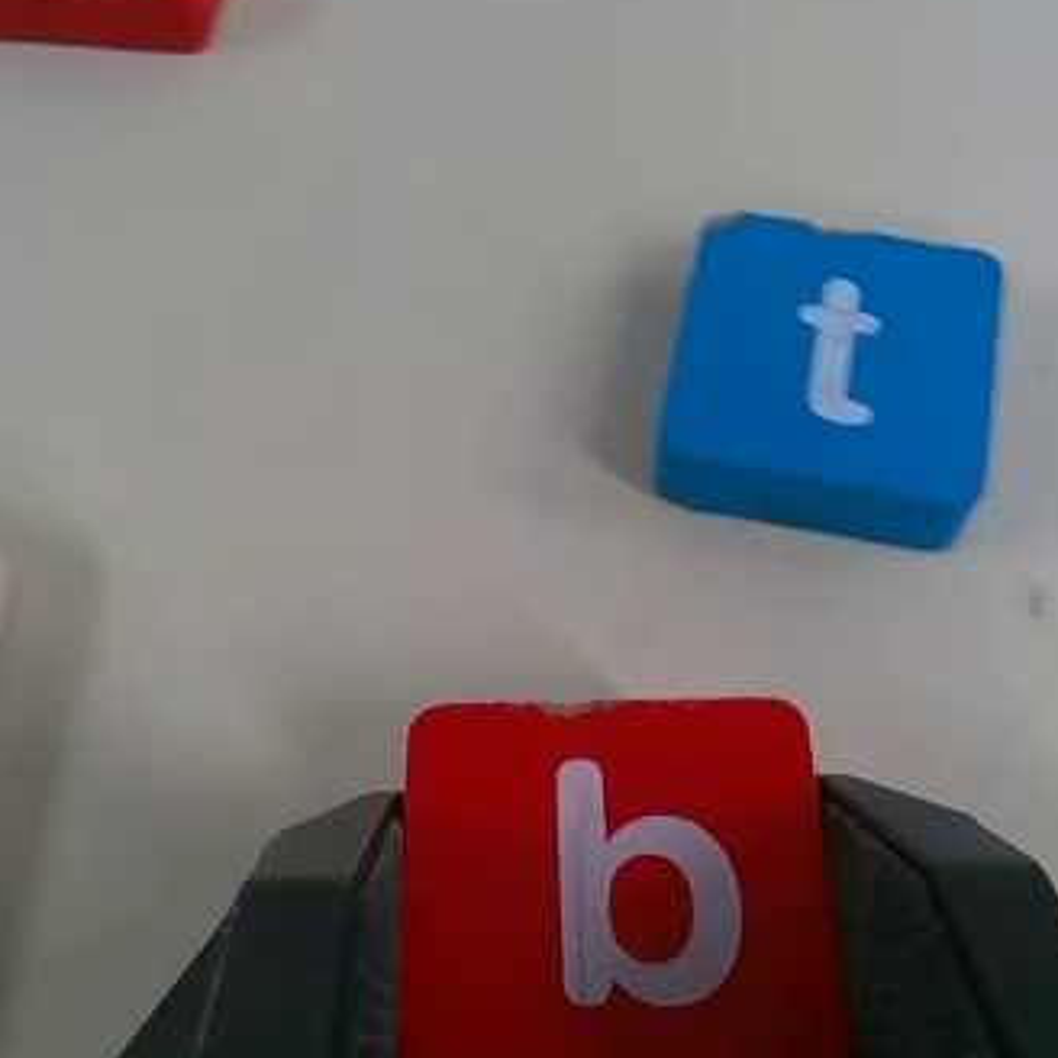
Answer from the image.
breadth of the blue block ... 3.2 centimeters
